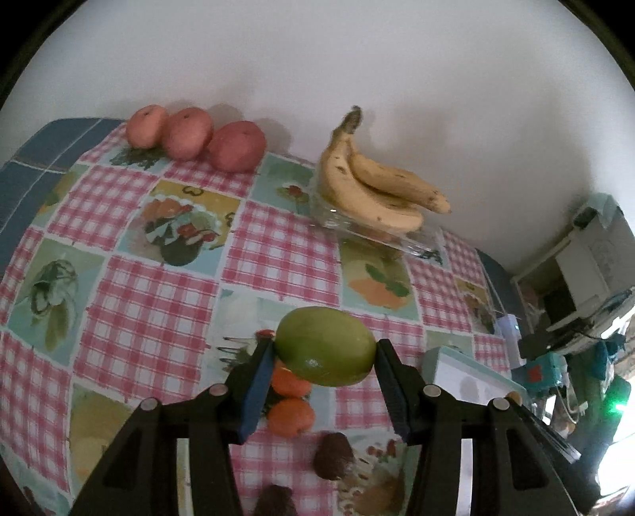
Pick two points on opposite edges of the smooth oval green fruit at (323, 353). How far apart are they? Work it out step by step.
Real size ≈ 3.7 cm
Edges: (318, 385), (331, 308)
Size in pixels = √((331 − 318)² + (385 − 308)²) = 78 px
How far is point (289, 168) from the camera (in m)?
0.353
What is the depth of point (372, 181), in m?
0.285
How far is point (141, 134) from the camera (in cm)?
22.3
